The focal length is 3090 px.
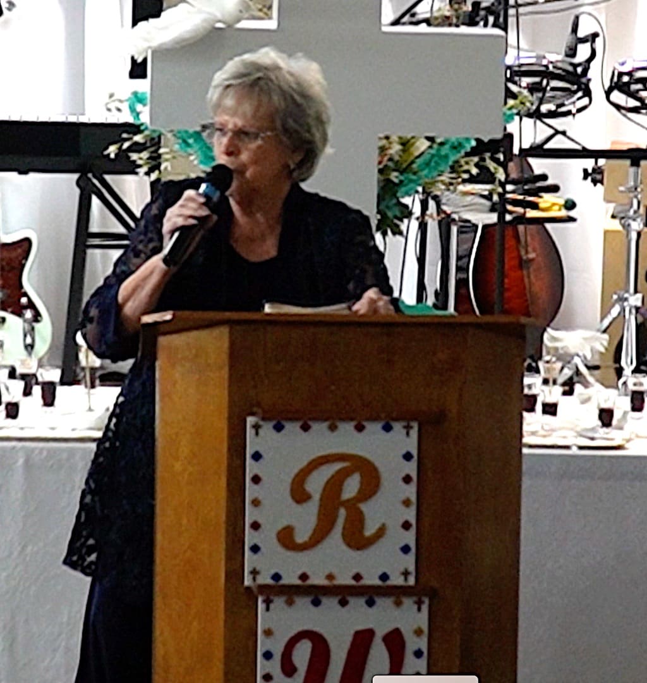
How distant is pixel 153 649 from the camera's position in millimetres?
3562

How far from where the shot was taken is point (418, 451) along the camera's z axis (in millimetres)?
3219

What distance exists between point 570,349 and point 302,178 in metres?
1.94

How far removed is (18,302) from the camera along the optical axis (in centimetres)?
744

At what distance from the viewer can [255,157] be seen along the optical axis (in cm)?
399

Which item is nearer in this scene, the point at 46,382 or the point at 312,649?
the point at 312,649

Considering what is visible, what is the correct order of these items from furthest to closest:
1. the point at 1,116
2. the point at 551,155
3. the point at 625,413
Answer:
the point at 551,155, the point at 1,116, the point at 625,413

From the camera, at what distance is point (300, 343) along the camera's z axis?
3205 mm

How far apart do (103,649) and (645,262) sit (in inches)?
338

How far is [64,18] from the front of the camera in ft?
38.5

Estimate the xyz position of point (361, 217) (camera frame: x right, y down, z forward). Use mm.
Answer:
(52, -169, 4238)

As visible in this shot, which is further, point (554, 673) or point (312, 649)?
point (554, 673)

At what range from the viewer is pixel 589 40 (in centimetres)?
1134

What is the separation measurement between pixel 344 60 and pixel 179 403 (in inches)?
44.7

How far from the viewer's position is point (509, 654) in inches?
133

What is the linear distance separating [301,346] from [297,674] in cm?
34

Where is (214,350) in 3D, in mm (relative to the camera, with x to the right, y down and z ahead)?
(-114, 10, 3246)

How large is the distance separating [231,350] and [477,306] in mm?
5122

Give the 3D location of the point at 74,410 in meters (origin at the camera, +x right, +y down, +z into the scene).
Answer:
(-0.43, 0.12, 5.37)

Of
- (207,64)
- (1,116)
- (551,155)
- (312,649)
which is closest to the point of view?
(312,649)

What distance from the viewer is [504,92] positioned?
4.63 metres

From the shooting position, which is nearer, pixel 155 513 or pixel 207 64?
pixel 155 513

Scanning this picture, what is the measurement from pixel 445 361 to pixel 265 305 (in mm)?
706
